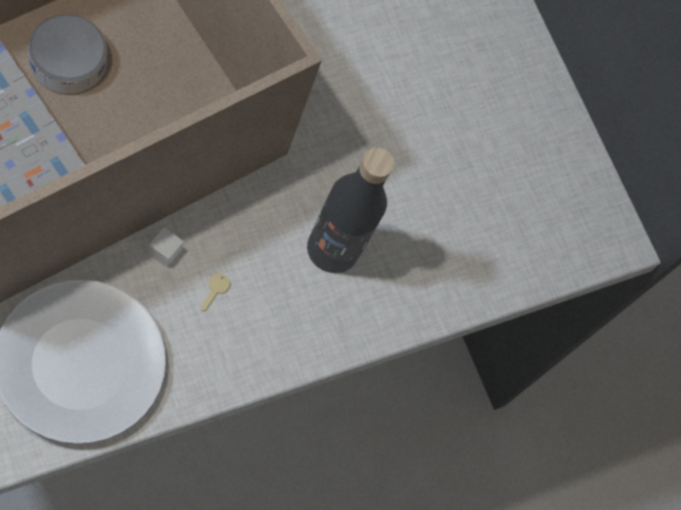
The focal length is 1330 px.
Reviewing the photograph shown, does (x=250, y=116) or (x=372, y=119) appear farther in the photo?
(x=372, y=119)

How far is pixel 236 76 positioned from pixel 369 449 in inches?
31.50

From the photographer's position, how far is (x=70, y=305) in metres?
1.387

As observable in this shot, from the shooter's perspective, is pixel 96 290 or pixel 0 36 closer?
pixel 96 290

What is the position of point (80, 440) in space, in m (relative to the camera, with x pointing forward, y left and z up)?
(1.331, 0.260, -0.186)

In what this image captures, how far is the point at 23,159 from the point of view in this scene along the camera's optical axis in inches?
55.83

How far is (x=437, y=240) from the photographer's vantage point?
150.6 centimetres

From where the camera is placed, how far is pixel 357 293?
146.5 centimetres

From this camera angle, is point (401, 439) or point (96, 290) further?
point (401, 439)

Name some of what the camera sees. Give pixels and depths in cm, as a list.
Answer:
- key [216,288]: 143.1 cm
- block [165,247]: 141.3 cm
- plate [79,361]: 137.4 cm

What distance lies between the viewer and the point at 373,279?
1.474 meters

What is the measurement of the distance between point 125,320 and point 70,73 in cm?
28.2

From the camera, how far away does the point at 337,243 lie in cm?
138.8

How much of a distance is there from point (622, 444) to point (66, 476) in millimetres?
891

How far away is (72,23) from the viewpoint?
57.96 inches

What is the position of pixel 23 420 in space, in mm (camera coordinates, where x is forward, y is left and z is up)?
(1327, 316, -165)

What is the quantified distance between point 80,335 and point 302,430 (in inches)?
29.77

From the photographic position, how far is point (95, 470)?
2002 mm
